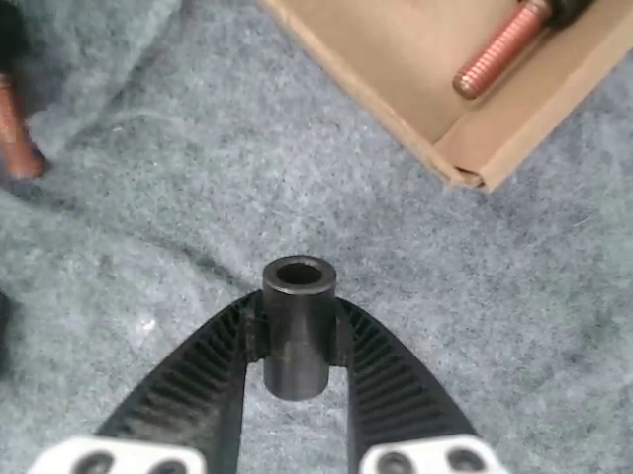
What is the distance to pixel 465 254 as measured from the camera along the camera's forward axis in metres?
0.150

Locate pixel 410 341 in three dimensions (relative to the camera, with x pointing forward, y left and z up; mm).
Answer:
(154, -29, -36)

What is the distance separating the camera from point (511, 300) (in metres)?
0.152

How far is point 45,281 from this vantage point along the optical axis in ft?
0.475

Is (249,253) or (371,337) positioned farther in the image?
(249,253)

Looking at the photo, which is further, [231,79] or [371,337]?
[231,79]

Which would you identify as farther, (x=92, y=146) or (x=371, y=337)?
(x=92, y=146)

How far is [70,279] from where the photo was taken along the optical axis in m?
0.145

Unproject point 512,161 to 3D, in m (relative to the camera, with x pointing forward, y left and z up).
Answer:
(0.107, -0.045, 0.018)

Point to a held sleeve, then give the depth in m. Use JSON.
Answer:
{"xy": [299, 286], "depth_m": 0.111}

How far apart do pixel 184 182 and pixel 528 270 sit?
11.7 cm

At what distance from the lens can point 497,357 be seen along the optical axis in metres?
0.155

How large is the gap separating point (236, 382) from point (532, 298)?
4.16 inches

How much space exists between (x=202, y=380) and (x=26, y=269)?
3.54 inches

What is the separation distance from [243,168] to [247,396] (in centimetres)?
7.8

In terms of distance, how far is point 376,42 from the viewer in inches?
5.41

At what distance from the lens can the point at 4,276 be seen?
0.472 ft

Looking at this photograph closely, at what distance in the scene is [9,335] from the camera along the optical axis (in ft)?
0.482
